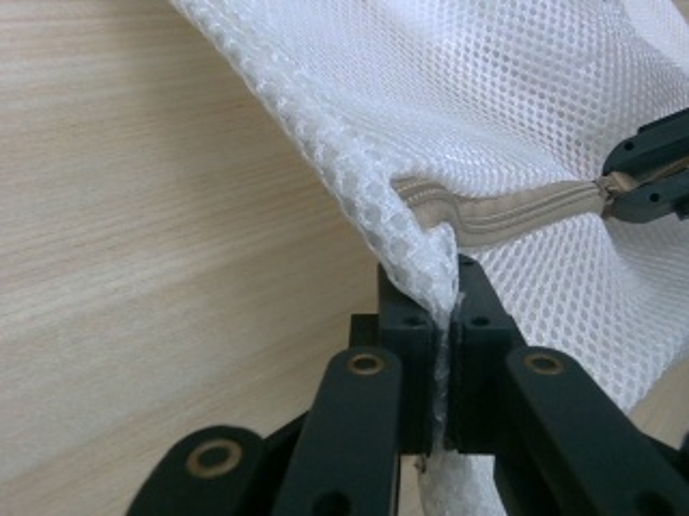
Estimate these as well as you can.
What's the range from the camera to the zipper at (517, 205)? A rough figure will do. 6 inches.
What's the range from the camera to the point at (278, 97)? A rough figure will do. 4 inches.
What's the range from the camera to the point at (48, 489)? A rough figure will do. 4 inches.
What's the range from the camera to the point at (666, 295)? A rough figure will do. 7 inches.
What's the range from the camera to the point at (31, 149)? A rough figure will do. 5 inches.
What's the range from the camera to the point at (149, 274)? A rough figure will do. 5 inches.
